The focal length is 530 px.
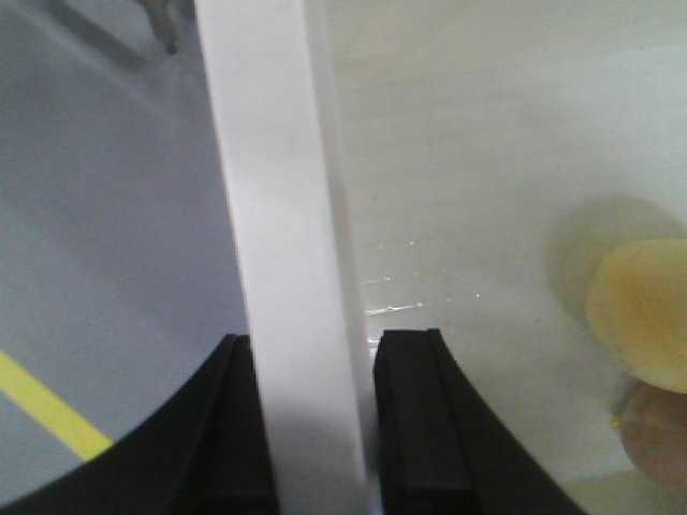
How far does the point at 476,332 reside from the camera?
31.0cm

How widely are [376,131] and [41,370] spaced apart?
1.062 metres

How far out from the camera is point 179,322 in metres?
1.060

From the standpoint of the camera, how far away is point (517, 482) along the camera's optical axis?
0.069 meters

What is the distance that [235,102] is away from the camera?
8.6 cm

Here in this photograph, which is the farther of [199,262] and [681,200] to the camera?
[199,262]

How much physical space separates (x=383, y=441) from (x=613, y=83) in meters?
0.295

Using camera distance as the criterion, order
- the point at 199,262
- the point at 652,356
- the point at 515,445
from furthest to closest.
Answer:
the point at 199,262, the point at 652,356, the point at 515,445

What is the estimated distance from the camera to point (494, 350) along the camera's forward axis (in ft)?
1.022

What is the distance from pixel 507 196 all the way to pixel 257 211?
0.244 m

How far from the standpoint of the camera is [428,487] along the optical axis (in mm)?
69

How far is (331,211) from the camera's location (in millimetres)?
88

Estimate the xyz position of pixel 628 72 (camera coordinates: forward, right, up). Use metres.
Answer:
(0.308, 0.172, 0.093)

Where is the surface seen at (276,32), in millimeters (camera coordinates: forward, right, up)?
(84, -9, 32)

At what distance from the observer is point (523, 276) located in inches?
12.04

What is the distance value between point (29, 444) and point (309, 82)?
1271 millimetres

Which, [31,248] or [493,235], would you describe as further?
[31,248]

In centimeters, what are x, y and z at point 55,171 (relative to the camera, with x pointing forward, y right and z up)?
(108.5, -56.1, 12.8)

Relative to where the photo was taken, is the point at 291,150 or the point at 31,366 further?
the point at 31,366

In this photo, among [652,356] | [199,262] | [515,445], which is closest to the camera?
[515,445]

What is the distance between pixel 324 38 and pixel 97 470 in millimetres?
76

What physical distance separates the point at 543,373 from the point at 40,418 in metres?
1.109

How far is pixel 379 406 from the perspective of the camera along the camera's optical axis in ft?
0.310
